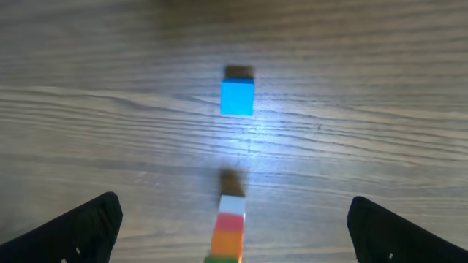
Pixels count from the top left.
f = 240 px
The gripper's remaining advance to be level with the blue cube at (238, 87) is 11.9 centimetres.
